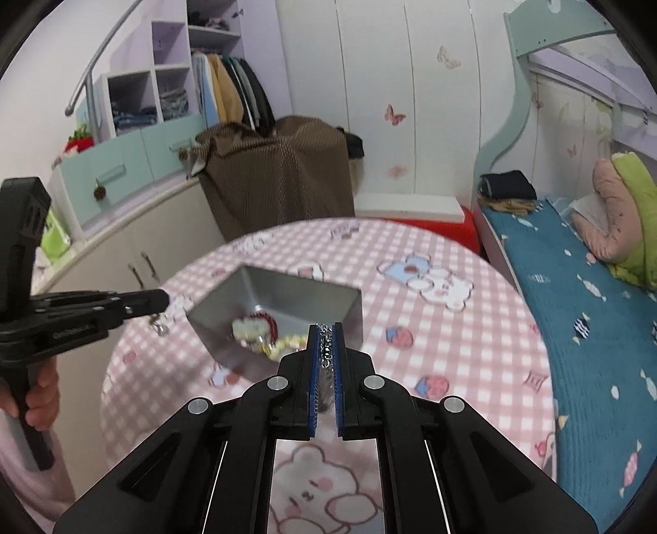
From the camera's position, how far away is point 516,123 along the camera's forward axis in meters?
0.963

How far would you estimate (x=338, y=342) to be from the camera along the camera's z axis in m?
0.100

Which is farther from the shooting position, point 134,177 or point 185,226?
point 185,226

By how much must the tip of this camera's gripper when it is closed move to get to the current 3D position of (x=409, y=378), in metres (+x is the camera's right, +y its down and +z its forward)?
(0.078, 0.060, 0.082)

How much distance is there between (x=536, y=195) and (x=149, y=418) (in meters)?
1.626

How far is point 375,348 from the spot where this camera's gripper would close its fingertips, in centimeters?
13.4

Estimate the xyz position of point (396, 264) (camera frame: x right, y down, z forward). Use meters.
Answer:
(0.106, -0.013, 0.358)

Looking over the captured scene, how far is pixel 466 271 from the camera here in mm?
323

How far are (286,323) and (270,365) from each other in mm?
116

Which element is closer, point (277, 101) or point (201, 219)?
point (201, 219)

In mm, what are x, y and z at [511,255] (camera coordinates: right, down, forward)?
(749, -72, 807)

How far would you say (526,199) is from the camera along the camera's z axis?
1007 mm

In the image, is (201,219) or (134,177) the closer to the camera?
(134,177)

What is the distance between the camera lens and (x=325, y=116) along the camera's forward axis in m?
1.366

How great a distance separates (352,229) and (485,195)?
1.122 metres

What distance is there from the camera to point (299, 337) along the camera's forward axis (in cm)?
26.4

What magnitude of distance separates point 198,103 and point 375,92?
978 mm

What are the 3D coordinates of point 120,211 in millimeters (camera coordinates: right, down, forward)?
(-760, -231, 703)

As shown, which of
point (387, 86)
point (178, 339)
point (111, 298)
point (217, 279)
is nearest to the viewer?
point (111, 298)

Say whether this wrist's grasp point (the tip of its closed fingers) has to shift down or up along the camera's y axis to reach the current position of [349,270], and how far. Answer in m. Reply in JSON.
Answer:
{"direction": "up", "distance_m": 0.040}

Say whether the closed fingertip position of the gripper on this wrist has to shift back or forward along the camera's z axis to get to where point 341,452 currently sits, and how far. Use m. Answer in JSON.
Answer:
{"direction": "forward", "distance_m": 0.034}

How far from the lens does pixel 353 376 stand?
8.4 cm

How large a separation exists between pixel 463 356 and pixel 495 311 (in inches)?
3.32

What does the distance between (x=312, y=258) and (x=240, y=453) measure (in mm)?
359

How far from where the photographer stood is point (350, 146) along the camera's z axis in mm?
1271

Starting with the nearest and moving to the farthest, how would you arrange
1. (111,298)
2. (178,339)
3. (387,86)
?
1. (111,298)
2. (178,339)
3. (387,86)

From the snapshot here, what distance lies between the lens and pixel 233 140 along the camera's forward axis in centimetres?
95.4
